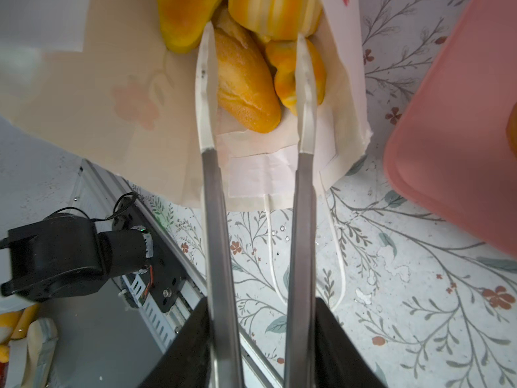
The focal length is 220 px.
Prompt: Distance, please: fingertips to the pink tray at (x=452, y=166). Report lengths in cm. Leave out the unit.
Response: 18.0

